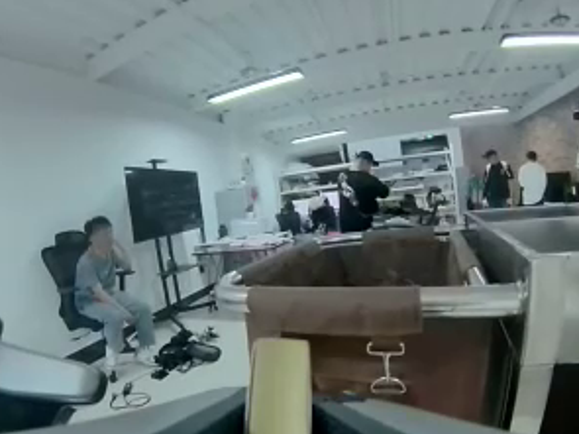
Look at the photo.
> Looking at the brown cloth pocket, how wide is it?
Approx. 42mm.
